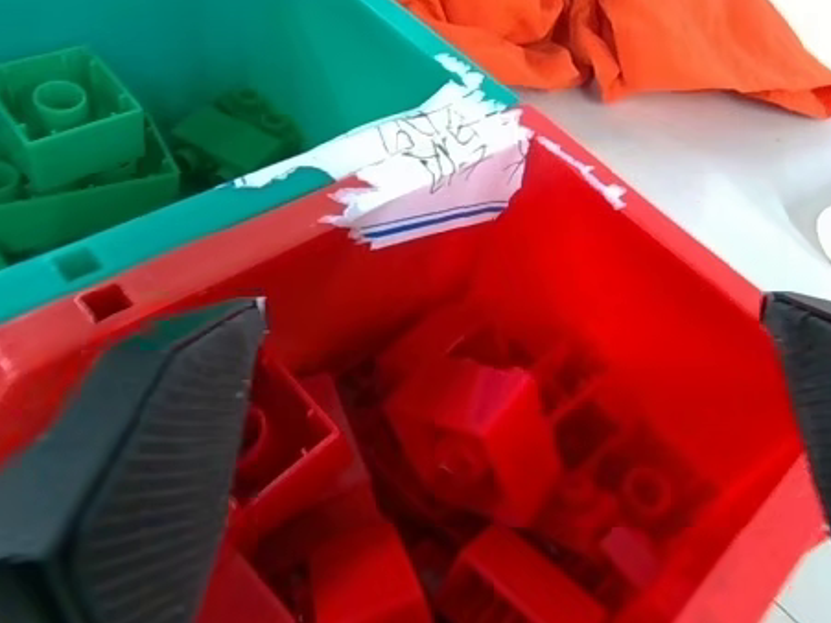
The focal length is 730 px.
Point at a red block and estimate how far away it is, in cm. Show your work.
Location: (467, 419)
Edges: (442, 358), (520, 523)
Span in the image = sqrt((520 - 442)^2 + (523 - 358)^2) = 183 px
True span ≈ 4.4 cm
Depth = focal length * true span / span in the image = 730 * 4.4 / 183 = 17.6 cm
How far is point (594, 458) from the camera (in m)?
0.193
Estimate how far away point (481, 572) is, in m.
0.161
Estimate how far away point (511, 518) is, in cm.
17.3
